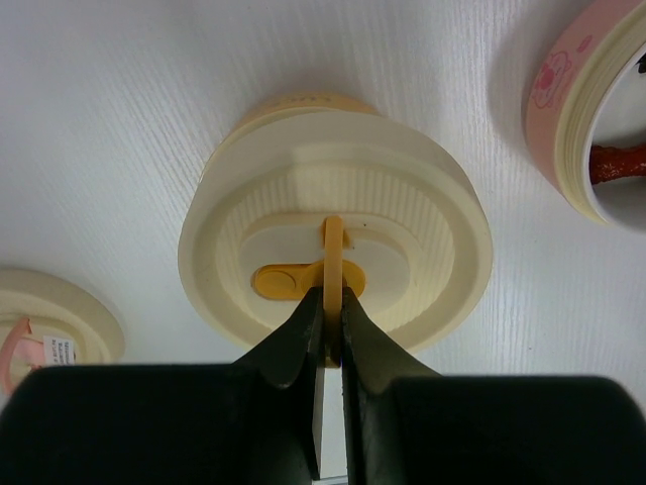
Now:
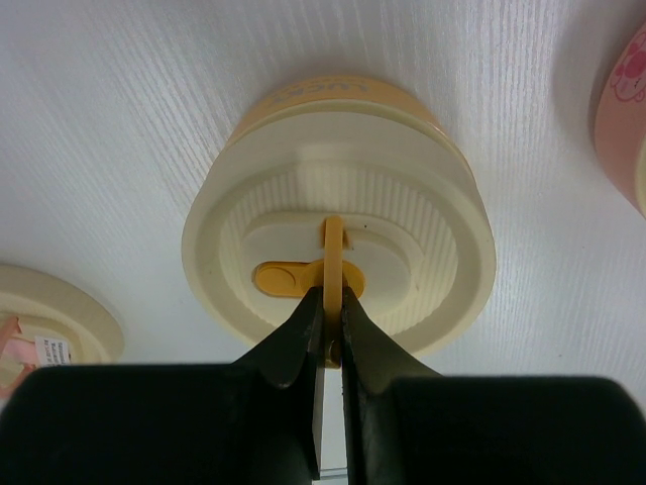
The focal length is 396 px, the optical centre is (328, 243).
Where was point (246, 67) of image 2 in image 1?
[235, 88]
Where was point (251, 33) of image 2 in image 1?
[238, 61]
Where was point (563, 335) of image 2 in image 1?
[530, 327]
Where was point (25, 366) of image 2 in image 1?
[32, 366]
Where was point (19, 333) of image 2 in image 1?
[29, 334]
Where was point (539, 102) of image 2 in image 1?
[479, 112]
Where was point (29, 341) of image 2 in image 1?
[38, 341]
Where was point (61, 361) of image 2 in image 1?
[66, 361]
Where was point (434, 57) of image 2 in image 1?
[388, 77]
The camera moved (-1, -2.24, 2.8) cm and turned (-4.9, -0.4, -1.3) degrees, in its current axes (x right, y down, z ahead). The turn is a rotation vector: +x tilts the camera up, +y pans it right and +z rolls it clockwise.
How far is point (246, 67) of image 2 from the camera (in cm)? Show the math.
In image 1: (235, 88)
Lens distortion: small
Corrected for the turn = (235, 88) rotated by (4.9, 0.4, 1.3) degrees = (238, 46)
Shift in y = 46 - 67 = -21 px
Pixels from centre = 46 - 243 = -197 px
Depth = (focal length * move down - pixels from centre * move ahead) / shift = (396 * (-2.24) - (-197) * 2.8) / (-21) = (-887.04 - (-551.6)) / (-21) = -335.44 / (-21) = 16.0 cm
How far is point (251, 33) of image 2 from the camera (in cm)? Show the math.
In image 1: (238, 61)
Lens distortion: small
Corrected for the turn = (238, 61) rotated by (4.9, 0.4, 1.3) degrees = (242, 16)
Shift in y = 16 - 33 = -17 px
Pixels from centre = 16 - 243 = -227 px
Depth = (focal length * move down - pixels from centre * move ahead) / shift = (396 * (-2.24) - (-227) * 2.8) / (-17) = (-887.04 - (-635.6)) / (-17) = -251.44 / (-17) = 14.8 cm
